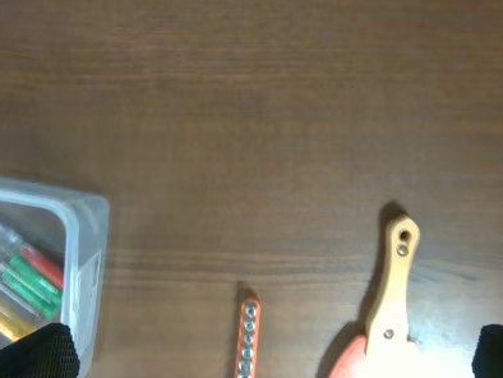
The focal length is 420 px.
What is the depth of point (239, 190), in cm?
35.7
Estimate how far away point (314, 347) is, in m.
0.378
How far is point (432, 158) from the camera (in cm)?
36.0
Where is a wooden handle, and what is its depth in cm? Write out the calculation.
Location: (386, 322)
Opposite edges: (384, 353), (401, 216)
Size in pixels = sqrt((401 - 384)**2 + (353 - 216)**2) = 138 px
Physical size ~ 12.3 cm
Depth = focal length * physical size / size in pixels = 420 * 12.3 / 138 = 37.4 cm
